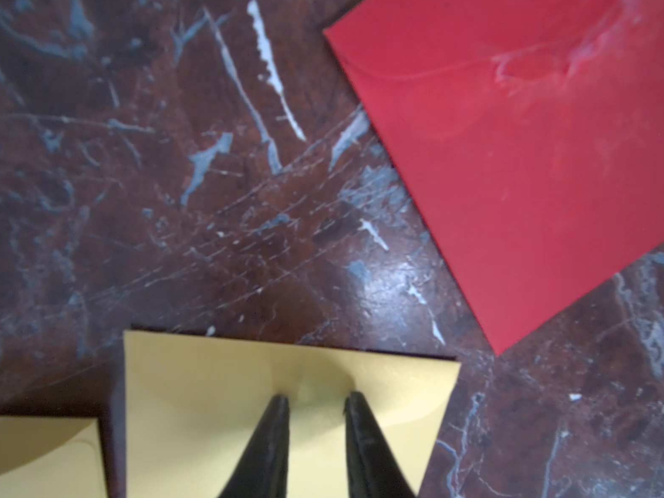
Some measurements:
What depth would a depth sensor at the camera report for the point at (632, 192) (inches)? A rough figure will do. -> 4 inches
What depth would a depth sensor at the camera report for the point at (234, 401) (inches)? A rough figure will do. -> 4 inches
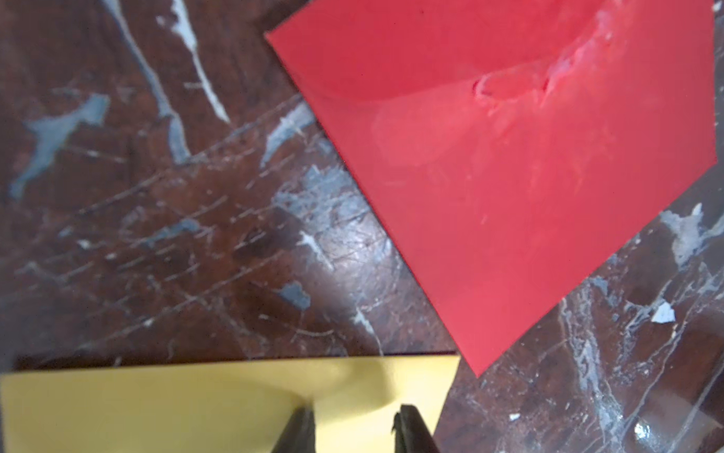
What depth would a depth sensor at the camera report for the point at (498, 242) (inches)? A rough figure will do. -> 4 inches
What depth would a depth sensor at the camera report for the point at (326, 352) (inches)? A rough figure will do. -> 4 inches
